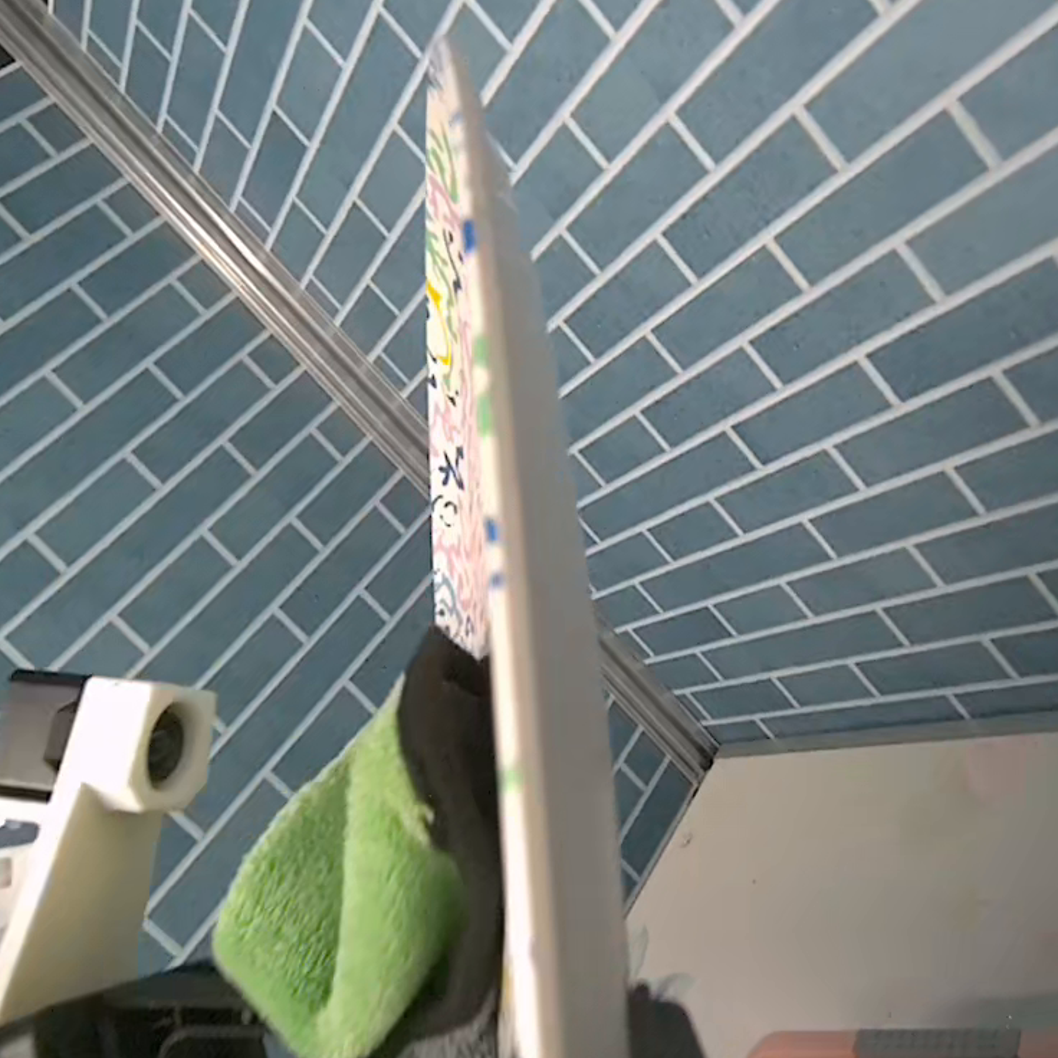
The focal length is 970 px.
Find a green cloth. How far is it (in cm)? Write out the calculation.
Position in the image: (338, 917)
Opposite edges: (235, 878), (415, 1002)
Apparent size = √((415 − 235)² + (1002 − 878)²) = 219 px
Actual size ≈ 4.7 cm
Distance from the camera = focal length × actual size ÷ apparent size = 970 × 4.7 ÷ 219 = 20.8 cm
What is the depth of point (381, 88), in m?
0.618
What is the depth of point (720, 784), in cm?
86.3
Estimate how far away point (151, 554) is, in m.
0.751
